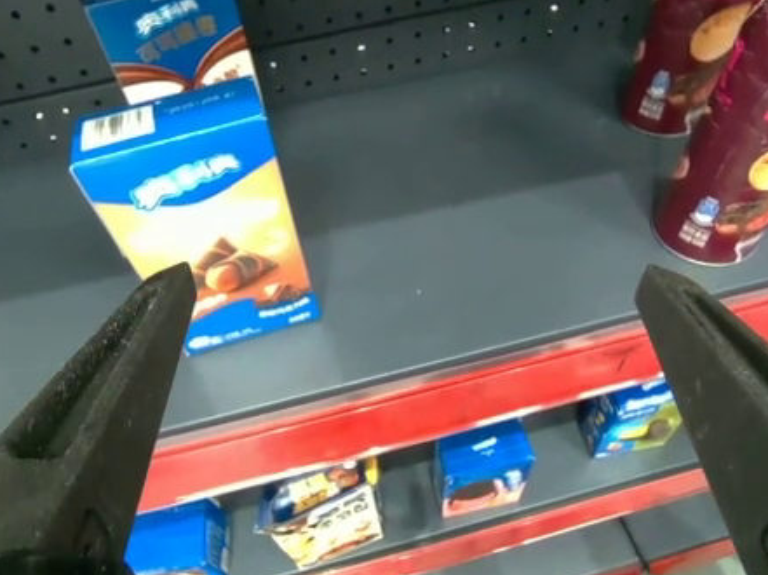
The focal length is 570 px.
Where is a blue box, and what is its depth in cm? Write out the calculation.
Pixel: (485, 457)
Edges: (436, 478), (533, 456)
Span in pixels = √((533 - 436)² + (478 - 456)²) = 99 px
Actual span ≈ 10.3 cm
Distance = focal length × actual span / span in pixels = 570 × 10.3 / 99 = 59.3 cm
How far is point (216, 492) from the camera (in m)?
0.344
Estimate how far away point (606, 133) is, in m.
0.453
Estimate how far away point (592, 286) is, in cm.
36.7
